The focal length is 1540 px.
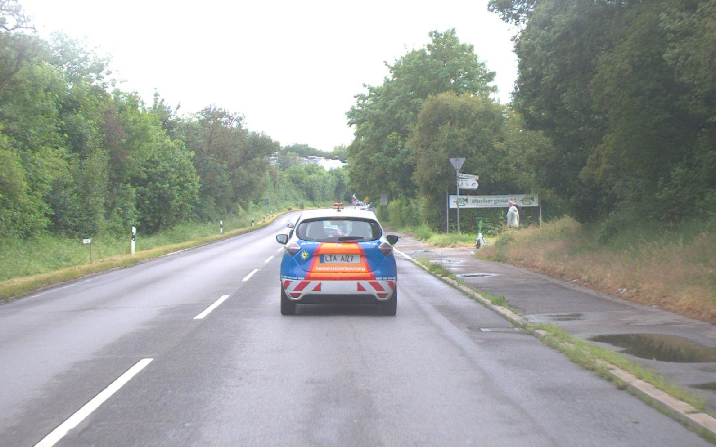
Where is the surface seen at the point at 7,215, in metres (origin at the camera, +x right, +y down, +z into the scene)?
(-10.65, -0.25, 46.82)

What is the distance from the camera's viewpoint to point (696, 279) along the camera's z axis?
21.7m

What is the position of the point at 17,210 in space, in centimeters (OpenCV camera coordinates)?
(-1049, -41, 4743)

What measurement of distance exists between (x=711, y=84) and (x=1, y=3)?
16.4 m

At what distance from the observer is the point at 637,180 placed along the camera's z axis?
106 feet

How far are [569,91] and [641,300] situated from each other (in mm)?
13447

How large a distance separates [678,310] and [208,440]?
1219cm

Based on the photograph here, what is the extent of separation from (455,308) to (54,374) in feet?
32.2

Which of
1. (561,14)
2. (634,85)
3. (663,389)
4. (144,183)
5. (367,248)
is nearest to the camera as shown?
(663,389)

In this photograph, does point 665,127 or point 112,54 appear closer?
point 665,127

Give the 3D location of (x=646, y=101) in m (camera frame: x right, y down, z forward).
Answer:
(5.02, -2.11, 26.85)

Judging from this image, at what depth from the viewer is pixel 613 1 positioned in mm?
30740

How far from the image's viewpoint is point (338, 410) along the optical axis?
11.7 m

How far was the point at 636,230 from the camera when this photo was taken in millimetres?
32758

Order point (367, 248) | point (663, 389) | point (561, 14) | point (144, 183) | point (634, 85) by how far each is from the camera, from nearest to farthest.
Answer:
point (663, 389) < point (367, 248) < point (634, 85) < point (561, 14) < point (144, 183)

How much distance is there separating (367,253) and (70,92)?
45495 millimetres

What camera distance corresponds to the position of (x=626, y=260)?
93.1ft

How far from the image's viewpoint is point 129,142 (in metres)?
69.1

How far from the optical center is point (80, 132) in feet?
210

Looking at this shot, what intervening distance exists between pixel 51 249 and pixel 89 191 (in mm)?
13164

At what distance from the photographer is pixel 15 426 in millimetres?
10926

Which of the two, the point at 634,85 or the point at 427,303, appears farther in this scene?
the point at 634,85
